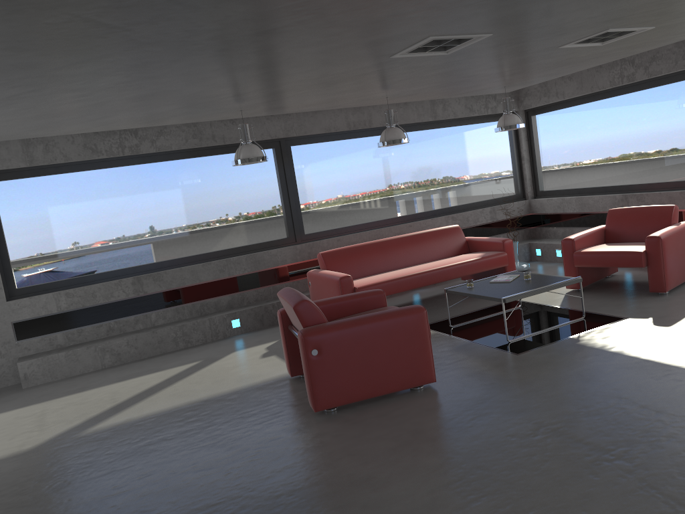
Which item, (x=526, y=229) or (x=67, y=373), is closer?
(x=67, y=373)

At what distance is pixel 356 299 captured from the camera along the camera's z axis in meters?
5.57

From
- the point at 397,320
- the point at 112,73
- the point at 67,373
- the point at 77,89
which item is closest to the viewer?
the point at 112,73

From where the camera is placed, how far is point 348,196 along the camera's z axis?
8.79 metres

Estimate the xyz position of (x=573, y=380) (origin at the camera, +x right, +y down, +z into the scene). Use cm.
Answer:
(174, 93, 447)

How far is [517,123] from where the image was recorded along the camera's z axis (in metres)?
7.71

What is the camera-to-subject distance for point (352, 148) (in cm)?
878

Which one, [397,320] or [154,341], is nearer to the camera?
[397,320]

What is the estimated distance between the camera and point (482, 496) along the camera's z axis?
3.11 metres

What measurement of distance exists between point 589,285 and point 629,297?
87 cm

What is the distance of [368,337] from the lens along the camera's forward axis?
4563mm

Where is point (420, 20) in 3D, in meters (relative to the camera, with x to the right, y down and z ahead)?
(0.48, -1.47, 3.68)

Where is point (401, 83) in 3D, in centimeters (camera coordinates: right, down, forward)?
(61, -179, 612)

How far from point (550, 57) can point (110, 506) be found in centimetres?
545

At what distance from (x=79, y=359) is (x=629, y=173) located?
25.2 ft

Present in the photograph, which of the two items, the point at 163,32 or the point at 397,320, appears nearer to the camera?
the point at 163,32

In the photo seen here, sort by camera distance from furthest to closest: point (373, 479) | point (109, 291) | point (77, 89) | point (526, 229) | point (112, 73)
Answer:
point (526, 229) > point (109, 291) > point (77, 89) > point (112, 73) > point (373, 479)

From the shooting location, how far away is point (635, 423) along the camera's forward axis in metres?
3.65

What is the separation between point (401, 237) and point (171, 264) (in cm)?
309

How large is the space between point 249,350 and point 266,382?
1.31 meters

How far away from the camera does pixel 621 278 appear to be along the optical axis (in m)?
7.56

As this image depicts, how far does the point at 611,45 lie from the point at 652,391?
3.45m

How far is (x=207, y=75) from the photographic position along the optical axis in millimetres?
4333
